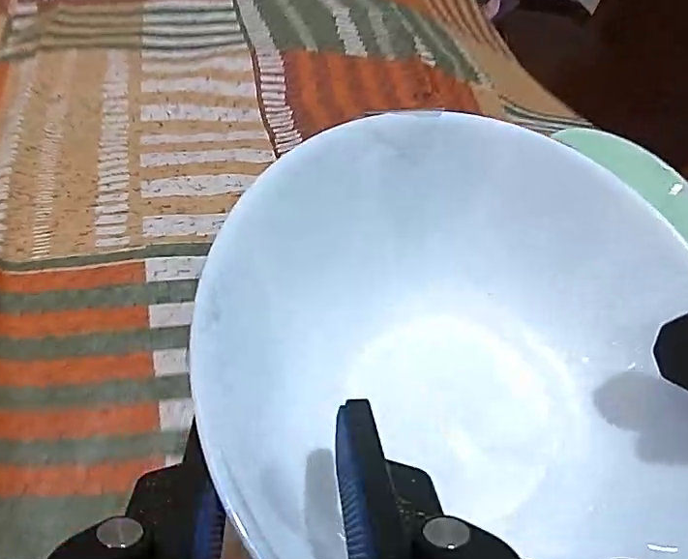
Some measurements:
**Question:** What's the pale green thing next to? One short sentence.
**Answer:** It's next to the white bowl, partly hidden behind its rim.

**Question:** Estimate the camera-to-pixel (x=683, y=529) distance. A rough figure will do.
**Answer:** 131 millimeters.

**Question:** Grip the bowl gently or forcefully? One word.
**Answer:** Gently

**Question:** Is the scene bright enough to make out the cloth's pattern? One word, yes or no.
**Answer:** Yes

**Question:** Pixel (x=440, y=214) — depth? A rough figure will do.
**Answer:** 163 millimeters.

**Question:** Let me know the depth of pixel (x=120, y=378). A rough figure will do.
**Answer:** 240 millimeters.

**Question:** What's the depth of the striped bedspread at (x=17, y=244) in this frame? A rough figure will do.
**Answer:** 265 millimeters.

